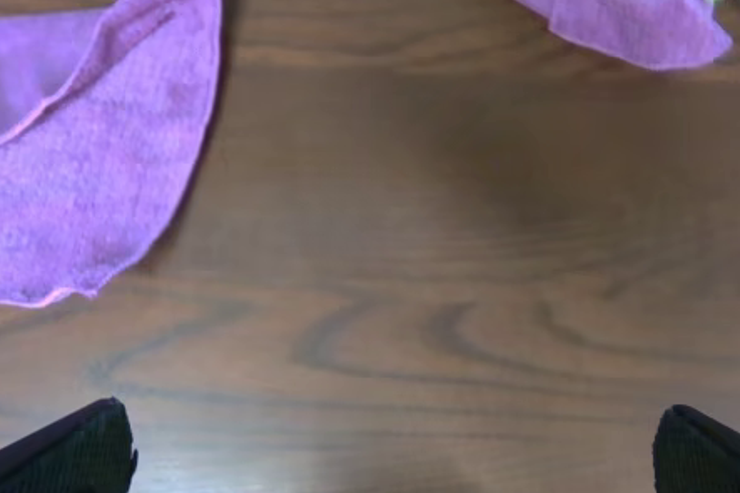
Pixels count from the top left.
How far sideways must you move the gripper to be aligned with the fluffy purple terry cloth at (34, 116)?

To be in line with the fluffy purple terry cloth at (34, 116), the fingertips should slide 252 mm to the left.

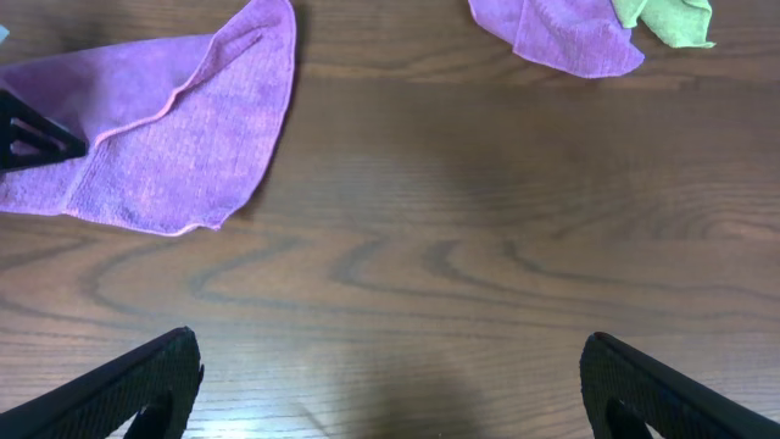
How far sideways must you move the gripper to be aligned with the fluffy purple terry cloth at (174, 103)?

To be in line with the fluffy purple terry cloth at (174, 103), the fingertips should slide 225 mm to the left.

